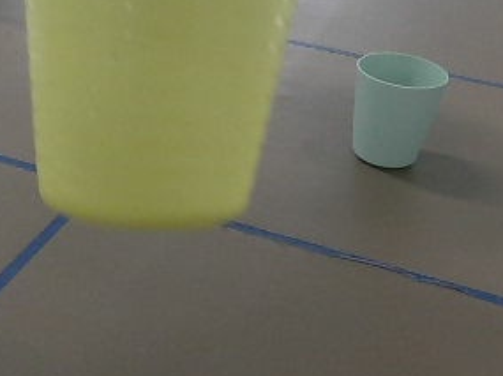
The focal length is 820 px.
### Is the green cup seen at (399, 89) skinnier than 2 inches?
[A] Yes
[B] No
B

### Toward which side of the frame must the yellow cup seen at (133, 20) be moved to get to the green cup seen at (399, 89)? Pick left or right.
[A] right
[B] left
A

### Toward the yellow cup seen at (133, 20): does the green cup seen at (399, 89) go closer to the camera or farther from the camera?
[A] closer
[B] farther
A

